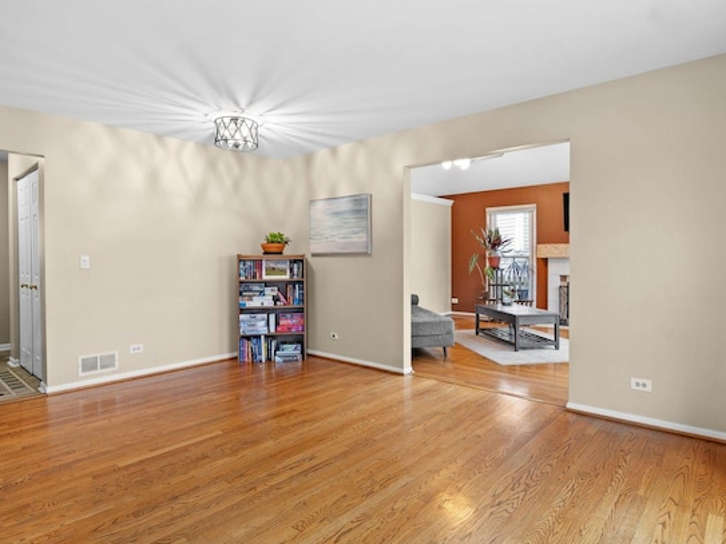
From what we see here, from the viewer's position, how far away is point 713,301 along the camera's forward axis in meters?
3.05

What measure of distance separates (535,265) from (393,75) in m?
6.18

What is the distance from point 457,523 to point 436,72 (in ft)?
9.38

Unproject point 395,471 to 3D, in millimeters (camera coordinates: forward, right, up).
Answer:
(2631, 185, -1150)

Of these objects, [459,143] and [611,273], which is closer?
[611,273]

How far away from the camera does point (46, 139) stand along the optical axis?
4.09 meters

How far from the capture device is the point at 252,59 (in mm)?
3024

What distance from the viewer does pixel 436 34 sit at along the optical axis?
272cm

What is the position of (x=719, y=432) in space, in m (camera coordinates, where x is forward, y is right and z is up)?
(3.02, 2.37, -1.07)

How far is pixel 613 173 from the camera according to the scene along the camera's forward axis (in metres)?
3.43

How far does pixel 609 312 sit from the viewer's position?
11.4ft

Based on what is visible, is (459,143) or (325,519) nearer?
(325,519)

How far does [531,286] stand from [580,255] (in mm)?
5226

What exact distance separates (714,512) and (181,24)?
3767mm

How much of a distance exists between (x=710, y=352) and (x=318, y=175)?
421cm

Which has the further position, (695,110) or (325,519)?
(695,110)

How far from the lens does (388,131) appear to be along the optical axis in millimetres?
4777

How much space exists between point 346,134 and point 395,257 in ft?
4.62

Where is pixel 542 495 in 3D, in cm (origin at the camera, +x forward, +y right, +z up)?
(235, 92, -115)

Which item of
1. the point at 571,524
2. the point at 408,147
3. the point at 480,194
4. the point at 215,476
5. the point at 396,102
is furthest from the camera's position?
the point at 480,194

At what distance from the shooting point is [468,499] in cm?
232

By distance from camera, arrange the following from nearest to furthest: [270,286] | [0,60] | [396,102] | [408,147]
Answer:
[0,60], [396,102], [408,147], [270,286]

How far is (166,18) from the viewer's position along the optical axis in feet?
8.25
